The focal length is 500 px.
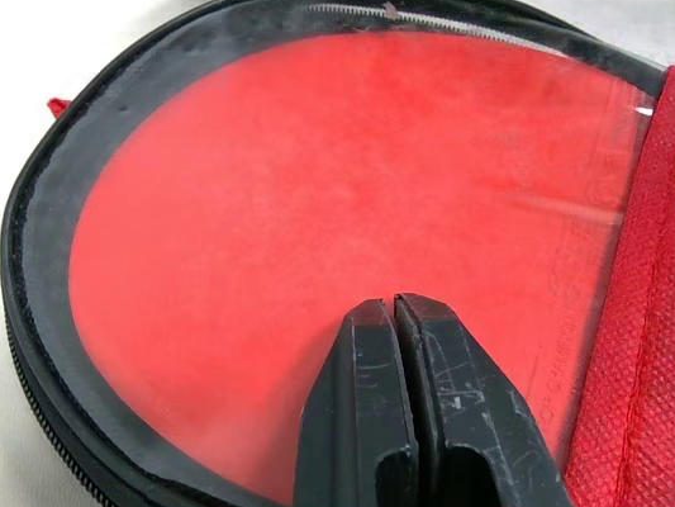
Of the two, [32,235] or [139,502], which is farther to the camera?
[32,235]

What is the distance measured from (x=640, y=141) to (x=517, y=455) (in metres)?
0.10

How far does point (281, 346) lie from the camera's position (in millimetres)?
103

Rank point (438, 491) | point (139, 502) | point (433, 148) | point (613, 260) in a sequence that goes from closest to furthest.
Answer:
point (438, 491), point (139, 502), point (613, 260), point (433, 148)

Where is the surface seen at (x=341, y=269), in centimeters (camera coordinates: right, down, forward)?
(0.1, 0.4, 11.3)

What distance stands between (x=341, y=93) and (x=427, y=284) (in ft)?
0.23

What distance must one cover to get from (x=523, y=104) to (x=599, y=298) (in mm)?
64

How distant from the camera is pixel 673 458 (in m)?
0.09

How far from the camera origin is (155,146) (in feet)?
0.46

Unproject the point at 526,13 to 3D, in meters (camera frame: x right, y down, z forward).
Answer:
(0.061, -0.078, 0.160)

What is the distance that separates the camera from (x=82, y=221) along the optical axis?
12.5 cm

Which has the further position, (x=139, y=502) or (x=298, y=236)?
(x=298, y=236)

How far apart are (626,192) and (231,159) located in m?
0.10

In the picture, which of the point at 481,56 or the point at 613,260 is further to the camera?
the point at 481,56

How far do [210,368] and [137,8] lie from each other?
7.42 inches

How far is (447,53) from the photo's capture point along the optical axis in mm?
157

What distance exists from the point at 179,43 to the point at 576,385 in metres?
0.15

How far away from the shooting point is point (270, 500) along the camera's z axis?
84 mm

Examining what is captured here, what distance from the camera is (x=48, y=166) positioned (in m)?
0.13

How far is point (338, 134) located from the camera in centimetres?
13.9

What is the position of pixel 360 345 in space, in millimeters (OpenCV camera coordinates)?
(3, 14, 75)

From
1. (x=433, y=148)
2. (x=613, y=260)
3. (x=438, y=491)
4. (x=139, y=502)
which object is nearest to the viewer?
(x=438, y=491)

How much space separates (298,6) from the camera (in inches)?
6.64
